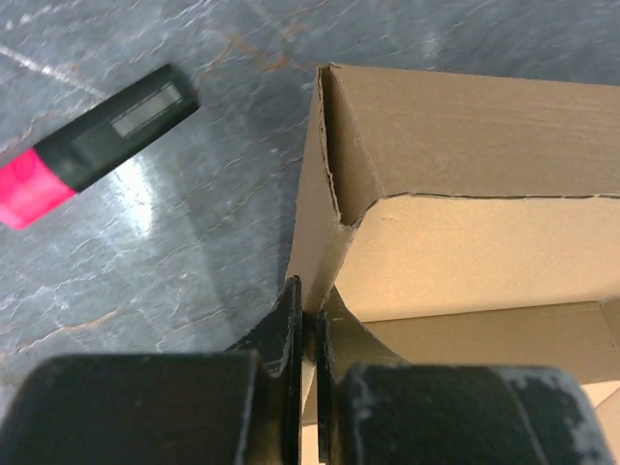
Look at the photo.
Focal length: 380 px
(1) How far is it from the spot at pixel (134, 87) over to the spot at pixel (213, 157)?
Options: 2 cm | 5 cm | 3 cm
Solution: 5 cm
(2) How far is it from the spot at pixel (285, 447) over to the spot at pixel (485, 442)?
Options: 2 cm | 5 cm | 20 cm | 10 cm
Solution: 5 cm
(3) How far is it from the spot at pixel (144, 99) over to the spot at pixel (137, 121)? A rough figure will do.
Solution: 1 cm
